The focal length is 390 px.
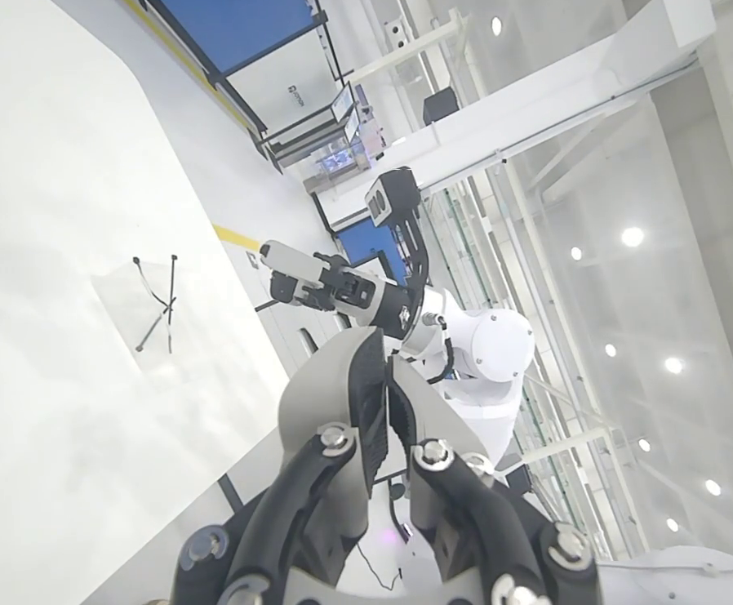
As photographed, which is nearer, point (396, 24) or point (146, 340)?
point (146, 340)

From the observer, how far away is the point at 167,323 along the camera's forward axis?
403mm

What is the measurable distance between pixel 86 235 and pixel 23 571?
281 mm

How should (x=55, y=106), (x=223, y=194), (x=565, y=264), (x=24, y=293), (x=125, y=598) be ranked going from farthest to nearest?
(x=565, y=264) → (x=223, y=194) → (x=125, y=598) → (x=55, y=106) → (x=24, y=293)

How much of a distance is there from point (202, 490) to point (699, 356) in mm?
3891

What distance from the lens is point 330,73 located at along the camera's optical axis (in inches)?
133.46

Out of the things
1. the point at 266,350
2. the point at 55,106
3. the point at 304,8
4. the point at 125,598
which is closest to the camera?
the point at 55,106

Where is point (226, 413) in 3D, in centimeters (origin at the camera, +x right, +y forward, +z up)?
(-16.2, 41.6, -13.0)

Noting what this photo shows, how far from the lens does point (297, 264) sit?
0.991 ft

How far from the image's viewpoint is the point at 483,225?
4.729 meters

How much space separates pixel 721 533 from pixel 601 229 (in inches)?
120.73

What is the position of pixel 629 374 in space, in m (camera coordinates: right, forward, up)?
(2.749, 3.597, -0.745)

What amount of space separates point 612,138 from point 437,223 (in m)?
2.087

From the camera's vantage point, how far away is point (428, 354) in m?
0.365

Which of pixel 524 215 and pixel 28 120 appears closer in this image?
pixel 28 120

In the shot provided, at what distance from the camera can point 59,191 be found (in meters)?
0.361

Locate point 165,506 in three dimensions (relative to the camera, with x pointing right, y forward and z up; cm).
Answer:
(-16.5, 28.5, -16.7)

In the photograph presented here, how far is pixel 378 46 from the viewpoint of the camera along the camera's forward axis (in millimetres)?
4785

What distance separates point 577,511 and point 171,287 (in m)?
5.443

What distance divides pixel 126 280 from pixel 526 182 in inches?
187.86

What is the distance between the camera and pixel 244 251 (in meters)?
2.258

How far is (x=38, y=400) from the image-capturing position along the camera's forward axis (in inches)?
9.65

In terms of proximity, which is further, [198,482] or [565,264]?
[565,264]
